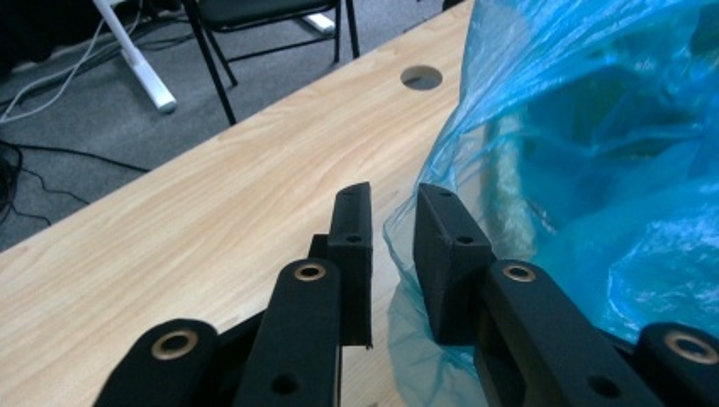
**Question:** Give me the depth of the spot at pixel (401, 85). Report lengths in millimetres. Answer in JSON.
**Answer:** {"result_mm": 436}

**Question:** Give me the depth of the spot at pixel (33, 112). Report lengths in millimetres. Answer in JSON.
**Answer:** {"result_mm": 1425}

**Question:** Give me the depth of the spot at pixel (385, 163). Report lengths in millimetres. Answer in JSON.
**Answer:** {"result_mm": 367}

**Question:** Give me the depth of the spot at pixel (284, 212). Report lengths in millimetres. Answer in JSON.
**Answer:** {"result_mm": 340}

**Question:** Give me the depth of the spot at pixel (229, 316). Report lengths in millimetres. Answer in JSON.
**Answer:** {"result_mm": 286}

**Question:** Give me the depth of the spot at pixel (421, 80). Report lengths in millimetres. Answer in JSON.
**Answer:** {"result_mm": 442}

